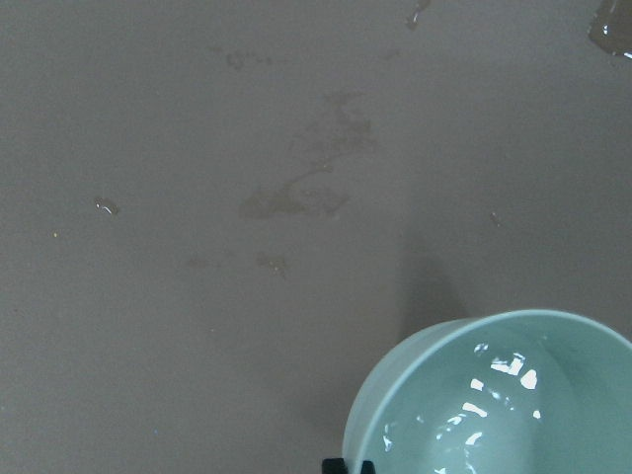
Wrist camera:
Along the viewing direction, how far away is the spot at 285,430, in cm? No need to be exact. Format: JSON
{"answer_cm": 21}
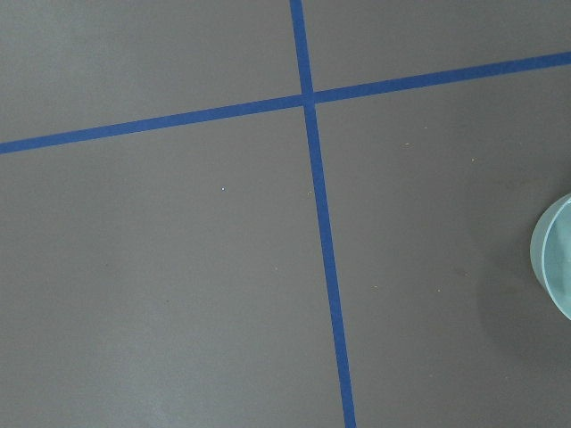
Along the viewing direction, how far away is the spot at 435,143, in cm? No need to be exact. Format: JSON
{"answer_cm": 35}
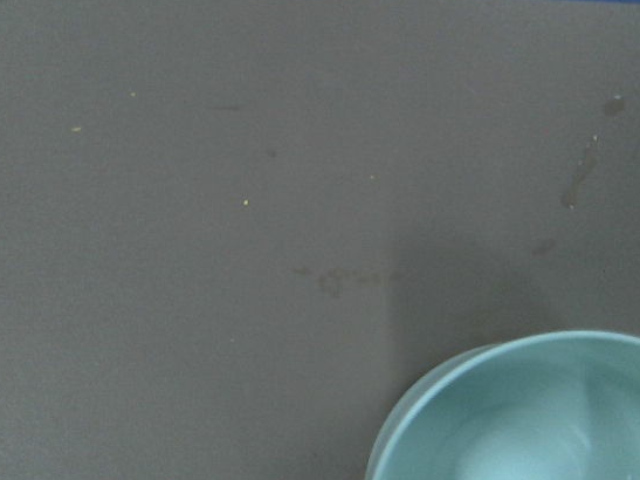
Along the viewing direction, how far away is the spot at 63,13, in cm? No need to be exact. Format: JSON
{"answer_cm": 17}
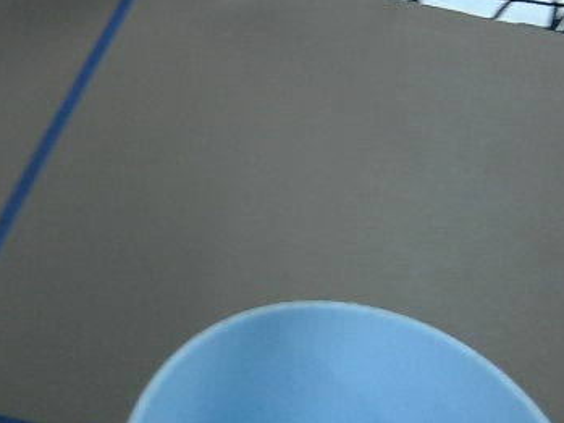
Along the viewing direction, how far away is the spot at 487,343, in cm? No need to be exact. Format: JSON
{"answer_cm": 45}
